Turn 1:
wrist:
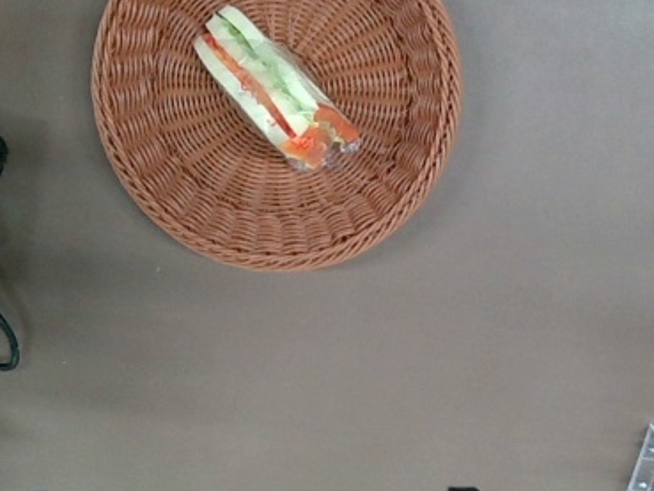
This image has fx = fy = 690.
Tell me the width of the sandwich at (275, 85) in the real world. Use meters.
0.055
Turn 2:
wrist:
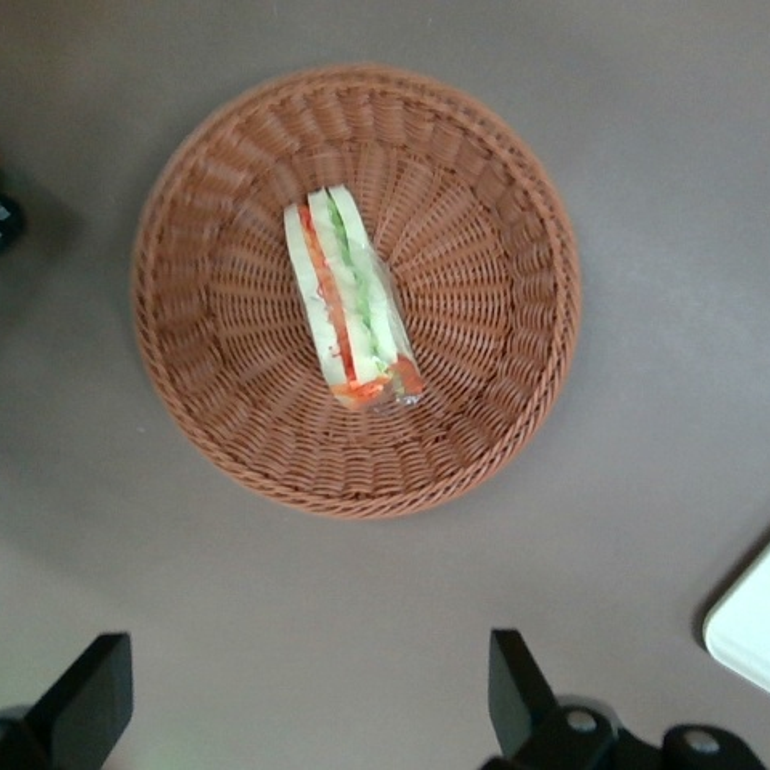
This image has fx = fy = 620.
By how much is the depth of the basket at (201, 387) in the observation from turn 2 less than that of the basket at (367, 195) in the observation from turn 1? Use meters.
0.155
